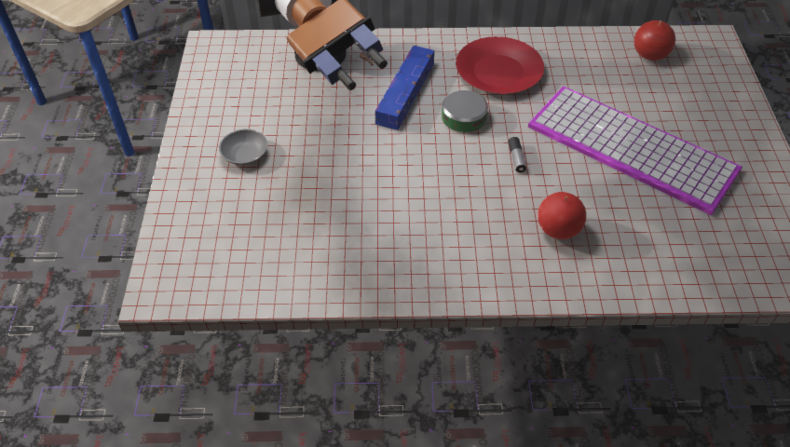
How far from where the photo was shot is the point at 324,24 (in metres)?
1.105

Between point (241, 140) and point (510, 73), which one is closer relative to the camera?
point (241, 140)

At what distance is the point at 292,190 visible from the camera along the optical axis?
4.507ft

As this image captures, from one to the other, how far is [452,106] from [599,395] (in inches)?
30.47

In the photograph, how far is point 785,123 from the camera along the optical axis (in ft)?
7.705

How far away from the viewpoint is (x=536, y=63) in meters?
1.565

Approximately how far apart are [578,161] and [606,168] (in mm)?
50

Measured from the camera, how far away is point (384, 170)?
4.603ft

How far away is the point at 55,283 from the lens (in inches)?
78.16

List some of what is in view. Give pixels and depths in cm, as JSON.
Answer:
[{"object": "can", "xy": [464, 111], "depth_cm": 144.9}, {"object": "keyboard", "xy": [637, 149], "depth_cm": 141.2}]

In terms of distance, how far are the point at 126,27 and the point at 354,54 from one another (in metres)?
1.357

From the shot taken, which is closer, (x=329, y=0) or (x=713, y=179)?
(x=713, y=179)

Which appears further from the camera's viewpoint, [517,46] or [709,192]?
[517,46]

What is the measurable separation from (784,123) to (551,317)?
1526mm

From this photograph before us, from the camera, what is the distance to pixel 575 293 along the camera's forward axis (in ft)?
4.054

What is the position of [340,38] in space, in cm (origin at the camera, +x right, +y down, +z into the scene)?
(-7.5, -25.3, 108.4)

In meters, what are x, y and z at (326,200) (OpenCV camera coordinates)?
(-0.117, -0.039, 1.359)

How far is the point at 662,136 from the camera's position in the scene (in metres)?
1.433
